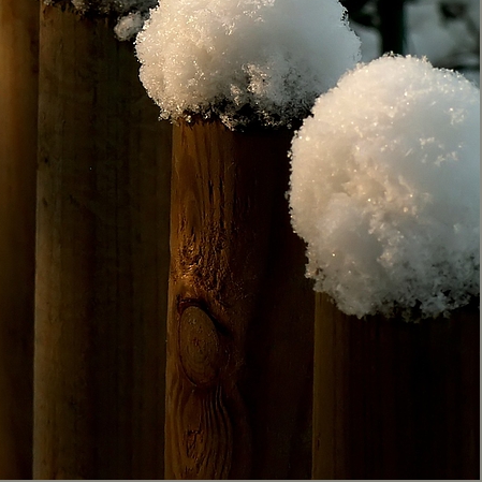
**Is the knot in wood seen at column 199, row 346 more than 5 centimetres in width?**
Nope.

**Actual length of the knot in wood seen at column 199, row 346, please. Use centimeters. Just the number.**
4.6

